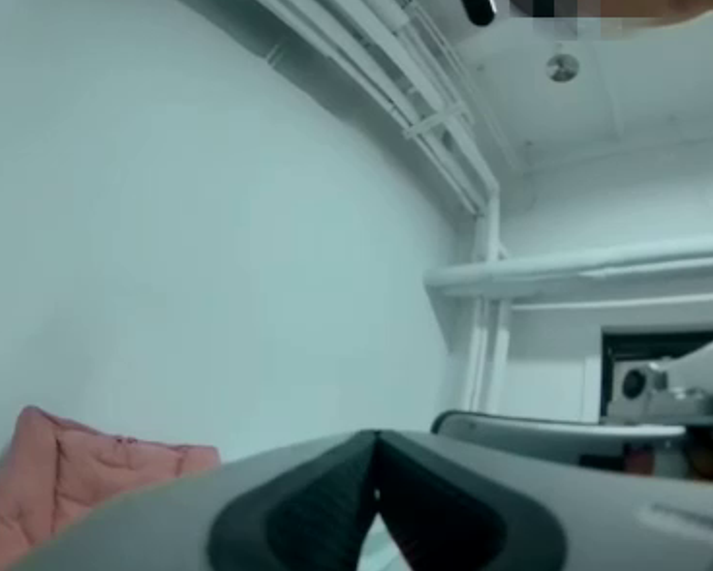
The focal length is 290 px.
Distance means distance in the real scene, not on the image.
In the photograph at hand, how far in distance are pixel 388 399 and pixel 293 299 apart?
0.96 m

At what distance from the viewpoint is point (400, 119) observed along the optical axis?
1.72 meters

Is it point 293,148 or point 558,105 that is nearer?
point 293,148

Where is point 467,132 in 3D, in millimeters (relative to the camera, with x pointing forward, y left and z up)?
(1746, -734, 1020)

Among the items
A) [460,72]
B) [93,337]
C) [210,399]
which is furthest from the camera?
[460,72]

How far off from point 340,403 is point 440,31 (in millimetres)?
2491

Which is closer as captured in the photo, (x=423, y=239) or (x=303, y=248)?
(x=303, y=248)

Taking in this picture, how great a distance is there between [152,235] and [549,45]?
2.54 m

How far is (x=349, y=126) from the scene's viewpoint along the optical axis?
1.83 meters

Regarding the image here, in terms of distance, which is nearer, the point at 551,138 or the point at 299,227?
the point at 299,227

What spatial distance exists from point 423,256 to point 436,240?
0.26 metres

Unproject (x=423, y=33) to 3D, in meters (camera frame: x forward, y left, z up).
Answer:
(1.517, -0.420, 1.622)

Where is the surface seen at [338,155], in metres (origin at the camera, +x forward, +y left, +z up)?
(1.736, 0.116, 0.809)

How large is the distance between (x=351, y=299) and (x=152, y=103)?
1425 millimetres

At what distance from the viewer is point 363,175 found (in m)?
1.88

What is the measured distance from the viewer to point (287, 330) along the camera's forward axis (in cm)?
142.2

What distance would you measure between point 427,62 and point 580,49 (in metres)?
1.07

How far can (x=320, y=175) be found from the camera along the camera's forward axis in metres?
1.64

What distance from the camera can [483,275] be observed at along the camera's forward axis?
187.1 cm

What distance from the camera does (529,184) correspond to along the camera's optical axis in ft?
7.23

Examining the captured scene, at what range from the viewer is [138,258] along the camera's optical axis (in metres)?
1.00

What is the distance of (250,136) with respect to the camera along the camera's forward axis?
4.447ft

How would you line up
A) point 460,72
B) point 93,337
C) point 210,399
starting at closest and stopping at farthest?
point 93,337 < point 210,399 < point 460,72
